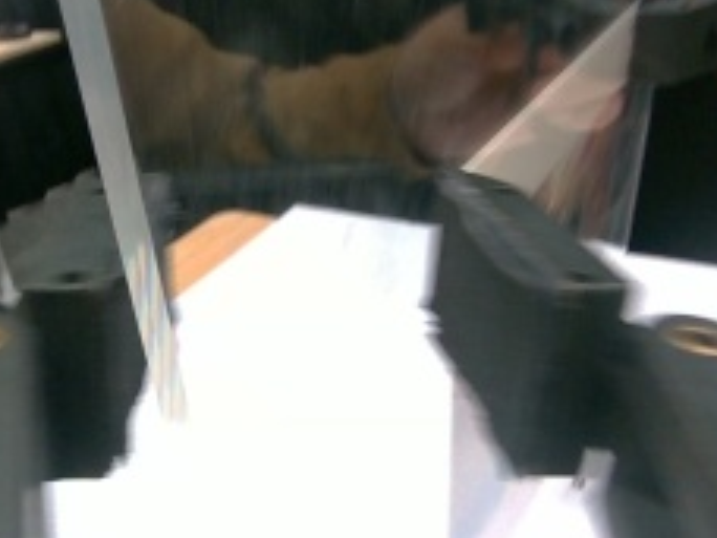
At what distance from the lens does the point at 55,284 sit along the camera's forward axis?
0.254 ft

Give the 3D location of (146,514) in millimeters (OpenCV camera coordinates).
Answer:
(-118, 136, 367)

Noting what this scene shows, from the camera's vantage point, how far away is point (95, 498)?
378mm

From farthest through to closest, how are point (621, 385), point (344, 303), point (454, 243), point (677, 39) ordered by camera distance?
point (677, 39) > point (344, 303) > point (454, 243) > point (621, 385)

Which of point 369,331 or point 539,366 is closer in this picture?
point 539,366

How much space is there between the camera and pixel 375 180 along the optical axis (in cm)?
12.0

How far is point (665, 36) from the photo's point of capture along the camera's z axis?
0.697 ft

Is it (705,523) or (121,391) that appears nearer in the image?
(705,523)

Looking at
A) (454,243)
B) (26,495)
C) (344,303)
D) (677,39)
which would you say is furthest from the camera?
(677,39)

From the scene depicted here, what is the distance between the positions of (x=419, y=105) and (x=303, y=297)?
0.128 ft

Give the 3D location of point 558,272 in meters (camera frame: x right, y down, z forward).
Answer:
(0.022, 0.000, 0.083)

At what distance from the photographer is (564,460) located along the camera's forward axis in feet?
0.289

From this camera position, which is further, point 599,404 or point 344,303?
point 344,303

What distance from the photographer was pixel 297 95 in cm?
10.7

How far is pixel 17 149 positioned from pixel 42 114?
0.546 feet

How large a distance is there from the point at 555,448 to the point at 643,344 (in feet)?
0.055

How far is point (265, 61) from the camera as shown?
102mm

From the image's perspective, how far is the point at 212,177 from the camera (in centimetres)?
10.5

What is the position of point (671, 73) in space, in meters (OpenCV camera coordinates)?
(0.092, -0.058, 0.218)

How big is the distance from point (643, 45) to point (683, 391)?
17.2cm

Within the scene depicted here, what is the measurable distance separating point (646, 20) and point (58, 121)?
8.406ft

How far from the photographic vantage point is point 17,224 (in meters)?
2.313

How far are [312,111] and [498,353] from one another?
0.048m
